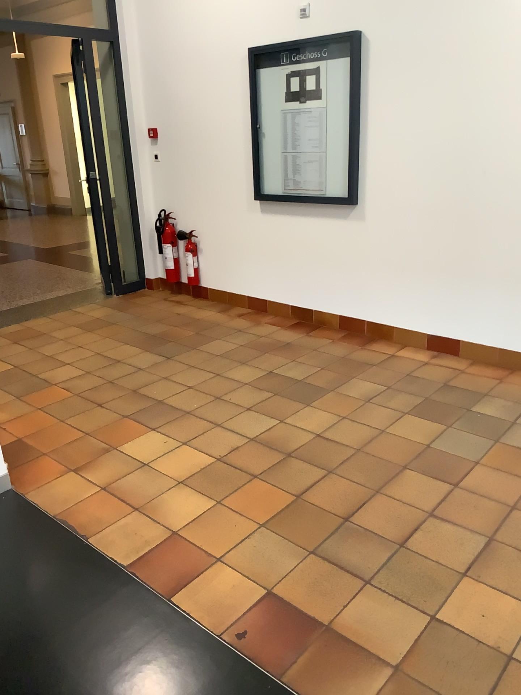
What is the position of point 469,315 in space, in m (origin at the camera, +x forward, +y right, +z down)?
(3.92, 1.43, -0.17)

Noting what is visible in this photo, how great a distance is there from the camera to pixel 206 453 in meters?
2.89

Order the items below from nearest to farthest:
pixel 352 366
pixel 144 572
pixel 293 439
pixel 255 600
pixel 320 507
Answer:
pixel 255 600
pixel 144 572
pixel 320 507
pixel 293 439
pixel 352 366

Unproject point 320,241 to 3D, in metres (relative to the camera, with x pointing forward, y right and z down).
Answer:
(4.53, 0.48, -0.77)

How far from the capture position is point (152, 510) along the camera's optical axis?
8.09 ft

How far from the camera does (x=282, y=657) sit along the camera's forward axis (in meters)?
1.76

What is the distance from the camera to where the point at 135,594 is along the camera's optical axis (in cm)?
202

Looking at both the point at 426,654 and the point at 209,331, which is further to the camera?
the point at 209,331

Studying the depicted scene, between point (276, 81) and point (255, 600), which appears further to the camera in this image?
point (276, 81)

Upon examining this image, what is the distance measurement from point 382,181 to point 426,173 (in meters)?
0.33

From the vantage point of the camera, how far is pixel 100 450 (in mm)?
2932

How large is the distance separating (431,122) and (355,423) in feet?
6.58

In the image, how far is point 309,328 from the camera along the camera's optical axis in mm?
4621

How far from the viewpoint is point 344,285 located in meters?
4.51

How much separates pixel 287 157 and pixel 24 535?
330 cm

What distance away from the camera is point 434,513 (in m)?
2.38

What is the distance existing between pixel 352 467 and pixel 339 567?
0.69 meters

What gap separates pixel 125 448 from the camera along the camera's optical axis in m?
2.95

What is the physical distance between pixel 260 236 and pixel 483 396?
2.33 m

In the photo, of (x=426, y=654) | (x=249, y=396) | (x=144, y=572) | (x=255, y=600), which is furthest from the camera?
(x=249, y=396)

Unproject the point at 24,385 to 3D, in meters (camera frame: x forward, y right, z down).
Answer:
(3.74, -1.52, 0.30)

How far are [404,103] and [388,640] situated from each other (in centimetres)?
322
